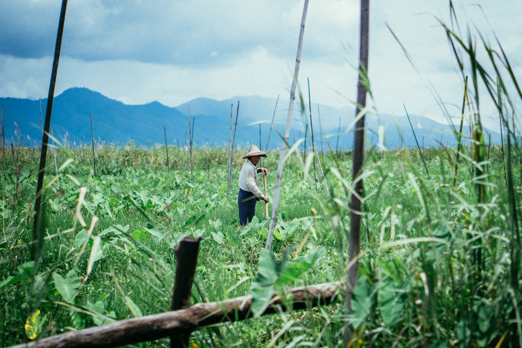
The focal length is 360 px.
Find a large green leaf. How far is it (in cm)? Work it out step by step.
Location: (362, 301)
Endpoints: (355, 327), (367, 278)
Size in the image = sqrt((367 - 355)^2 + (327 - 278)^2) = 50 px
Actual size ≈ 36.6 cm
Depth = focal length * actual size / size in the image = 360 * 36.6 / 50 = 263.5 cm
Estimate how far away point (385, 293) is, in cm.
263.3
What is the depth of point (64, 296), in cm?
336.8
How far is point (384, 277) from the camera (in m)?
2.65
